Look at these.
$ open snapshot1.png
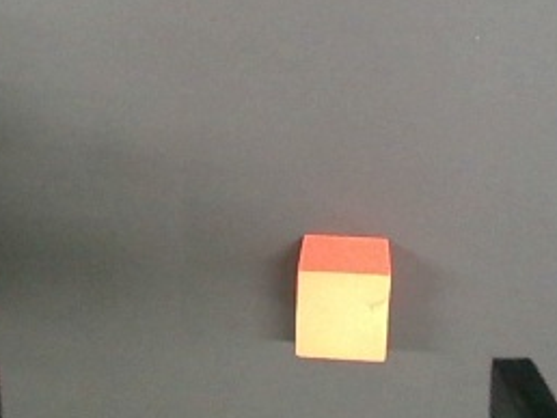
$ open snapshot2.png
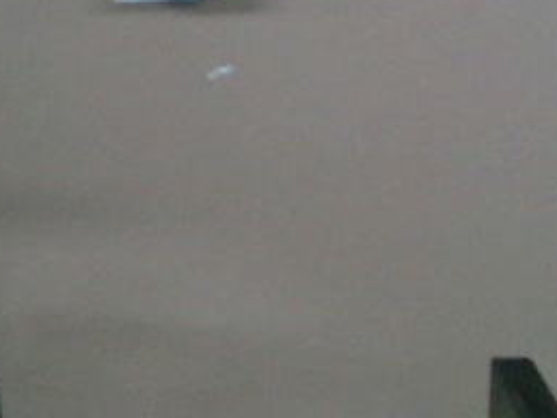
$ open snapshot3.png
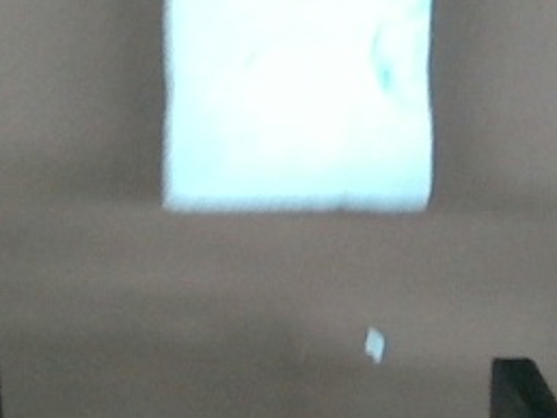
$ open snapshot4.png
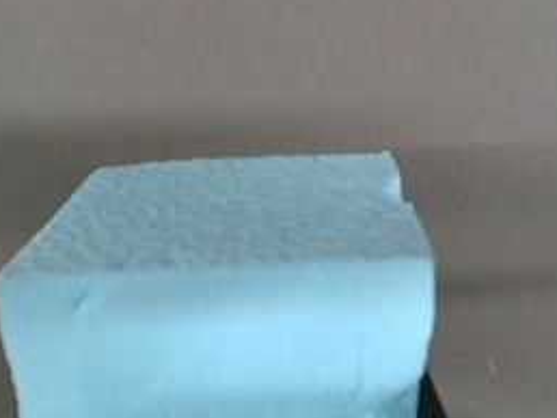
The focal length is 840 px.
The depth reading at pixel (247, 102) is 22.7 cm.
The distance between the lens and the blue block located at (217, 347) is 10.7 cm.
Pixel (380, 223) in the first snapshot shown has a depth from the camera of 60.4 cm.
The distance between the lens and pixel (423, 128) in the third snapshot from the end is 60.5 cm.
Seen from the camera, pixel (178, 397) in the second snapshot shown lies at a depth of 70.8 cm.
